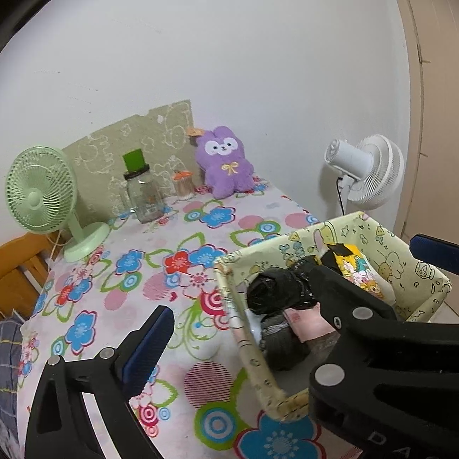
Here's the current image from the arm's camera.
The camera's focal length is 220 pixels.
[INFO] the purple plush bunny at (228, 172) ↔ the green lid at (134, 161) distance: 0.24 m
[INFO] the purple plush bunny/the yellow patterned box closer to camera: The yellow patterned box
[INFO] estimated width of the purple plush bunny: 0.12 m
[INFO] depth reading for the green lid: 0.43 m
